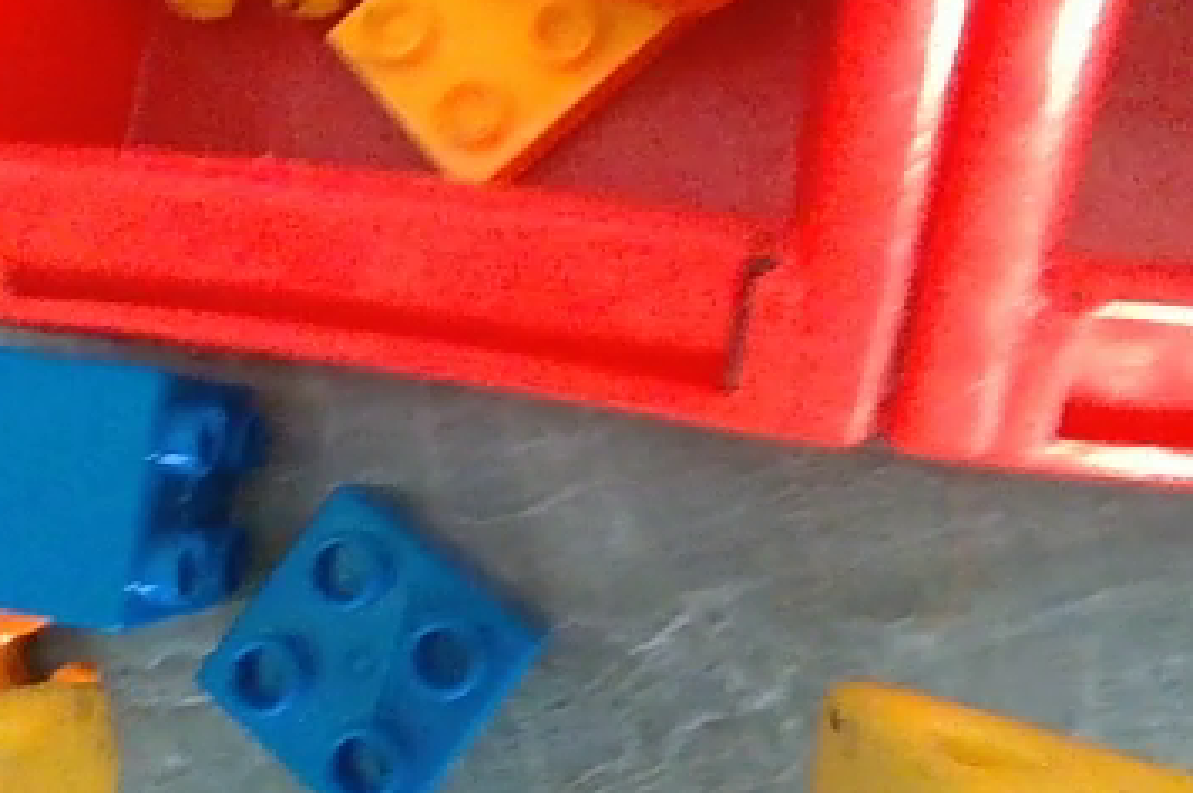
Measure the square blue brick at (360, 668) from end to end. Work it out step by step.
Real span ≈ 3.3 cm
Opposite edges: (283, 765), (453, 553)
Span in pixels = √((453 − 283)² + (765 − 553)²) = 272 px
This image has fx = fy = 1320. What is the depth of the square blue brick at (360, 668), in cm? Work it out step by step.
Depth = focal length × real span ÷ span in pixels = 1320 × 3.3 ÷ 272 = 16.0 cm
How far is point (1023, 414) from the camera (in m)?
0.133
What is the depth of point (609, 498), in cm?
17.7
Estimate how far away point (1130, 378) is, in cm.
12.9
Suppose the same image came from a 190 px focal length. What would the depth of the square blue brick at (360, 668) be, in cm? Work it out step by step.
Depth = focal length × real span ÷ span in pixels = 190 × 3.3 ÷ 272 = 2.3 cm
